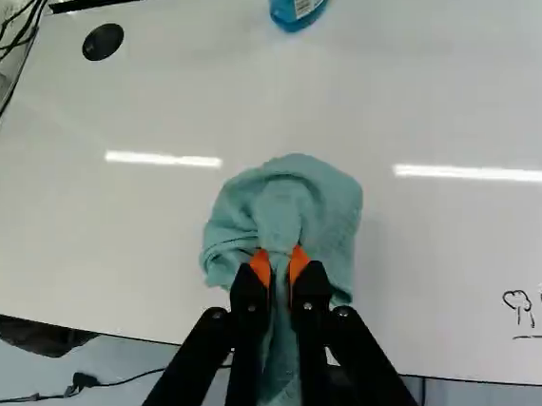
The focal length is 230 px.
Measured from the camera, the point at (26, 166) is 15.2 in away.
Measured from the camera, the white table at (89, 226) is 13.2 in away.
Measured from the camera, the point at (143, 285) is 12.0 in away.
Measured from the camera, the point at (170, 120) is 14.7 in away.
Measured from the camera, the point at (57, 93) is 16.4 in away.
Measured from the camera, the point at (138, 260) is 12.4 in away.
